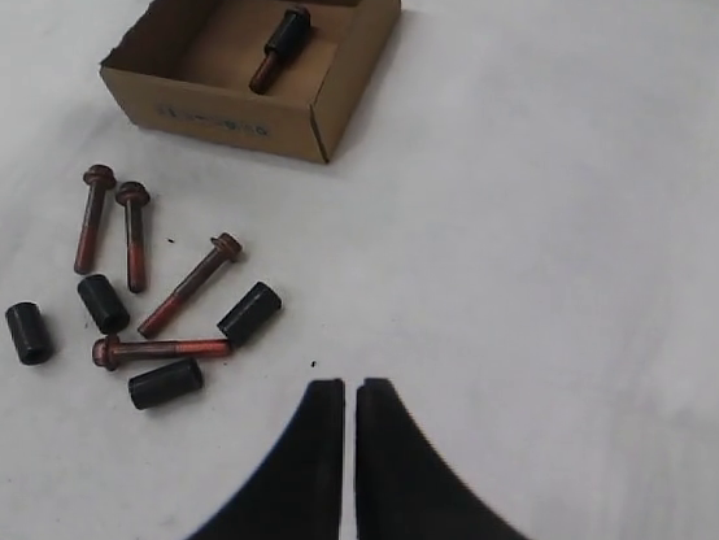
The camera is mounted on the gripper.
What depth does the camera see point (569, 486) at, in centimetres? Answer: 28.2 centimetres
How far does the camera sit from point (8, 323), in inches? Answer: 14.1 inches
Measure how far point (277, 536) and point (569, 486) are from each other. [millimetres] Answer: 244 millimetres
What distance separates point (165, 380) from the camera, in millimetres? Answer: 321 millimetres
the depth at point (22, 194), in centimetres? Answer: 41.5 centimetres
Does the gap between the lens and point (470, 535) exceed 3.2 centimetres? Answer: Yes
